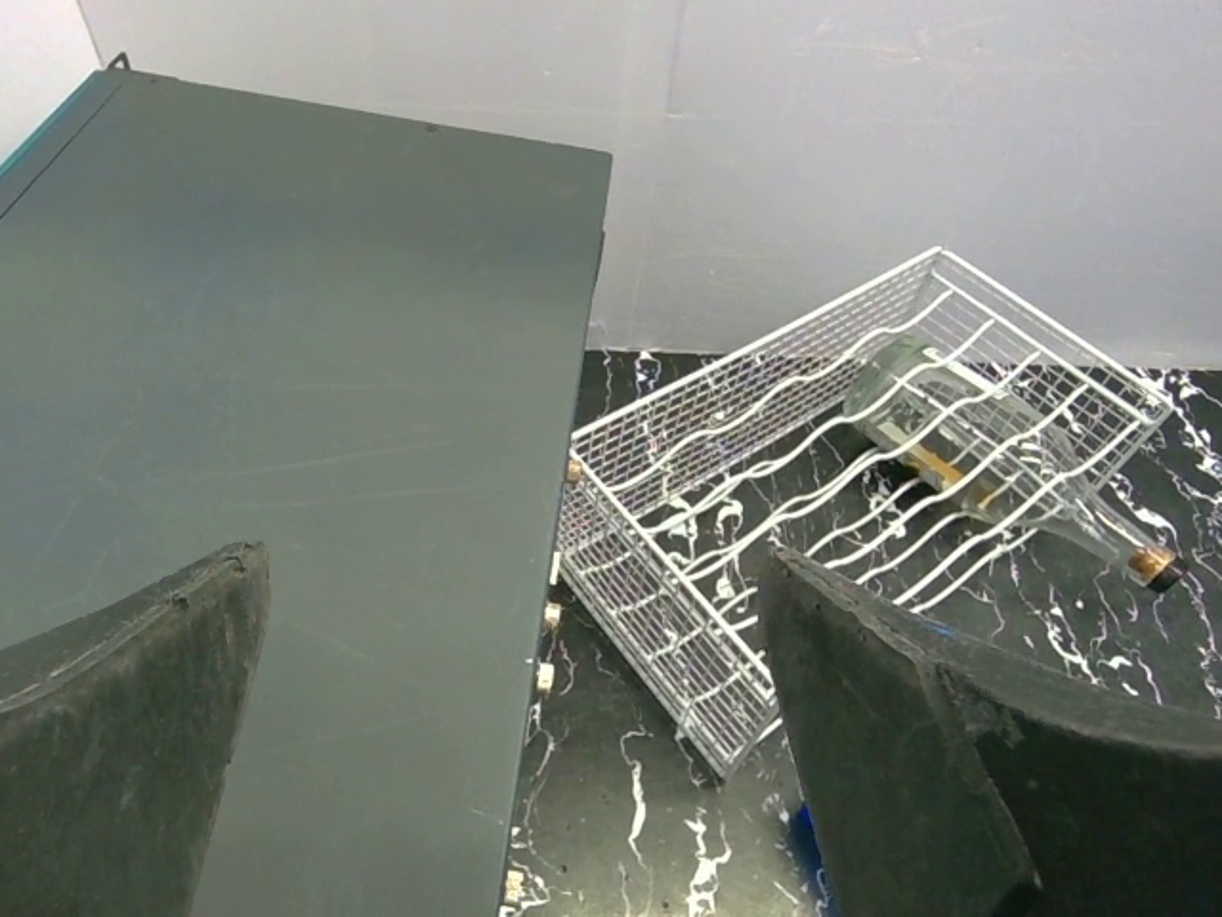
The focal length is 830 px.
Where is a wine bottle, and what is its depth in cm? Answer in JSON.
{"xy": [934, 386], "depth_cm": 63.3}
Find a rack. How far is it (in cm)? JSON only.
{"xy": [703, 669], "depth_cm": 48.8}
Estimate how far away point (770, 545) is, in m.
0.65
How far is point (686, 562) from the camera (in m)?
0.64
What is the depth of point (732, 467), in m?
0.69
